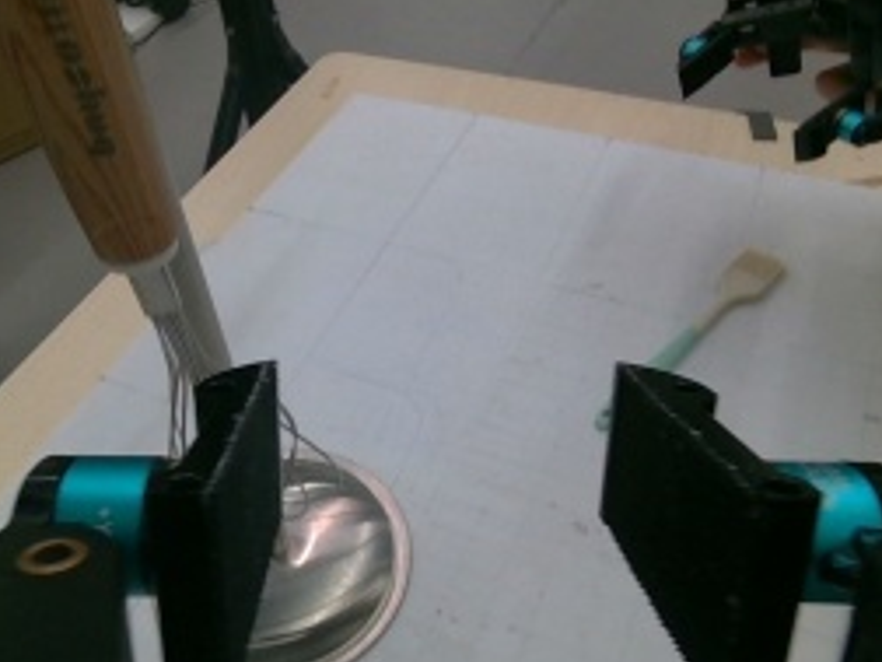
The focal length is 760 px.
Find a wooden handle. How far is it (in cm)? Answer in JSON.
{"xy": [47, 1], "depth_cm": 13.6}
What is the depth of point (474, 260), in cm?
57.9
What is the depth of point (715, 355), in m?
0.502
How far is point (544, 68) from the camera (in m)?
1.911
